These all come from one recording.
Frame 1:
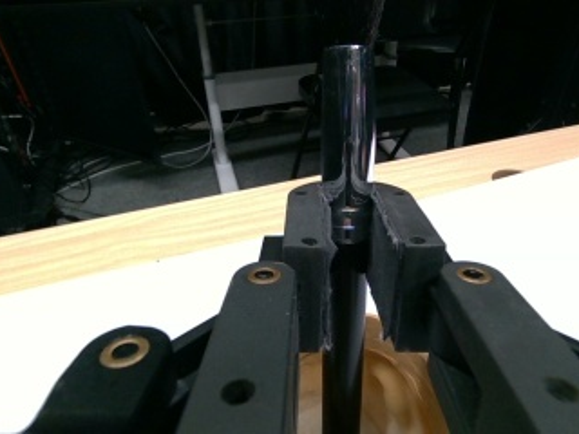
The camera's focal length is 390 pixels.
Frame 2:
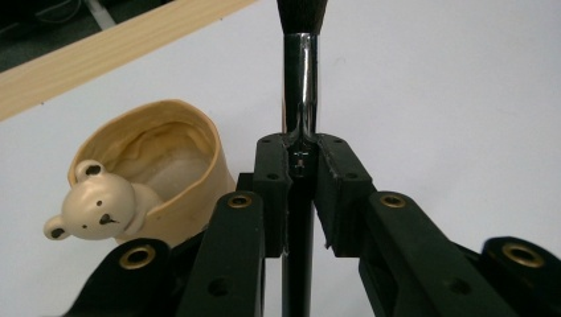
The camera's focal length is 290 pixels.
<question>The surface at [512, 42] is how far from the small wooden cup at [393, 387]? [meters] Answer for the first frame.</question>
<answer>1.38</answer>
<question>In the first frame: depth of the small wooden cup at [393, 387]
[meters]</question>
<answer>0.14</answer>
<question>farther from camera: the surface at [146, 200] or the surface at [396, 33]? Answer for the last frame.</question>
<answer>surface at [396, 33]</answer>
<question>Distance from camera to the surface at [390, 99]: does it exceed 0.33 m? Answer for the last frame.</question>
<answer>no</answer>
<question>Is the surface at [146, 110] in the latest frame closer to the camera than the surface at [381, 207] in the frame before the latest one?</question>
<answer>no</answer>
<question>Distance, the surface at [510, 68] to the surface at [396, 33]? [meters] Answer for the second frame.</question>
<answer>0.11</answer>
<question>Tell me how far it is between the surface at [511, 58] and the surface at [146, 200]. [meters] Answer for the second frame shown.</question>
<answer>0.35</answer>
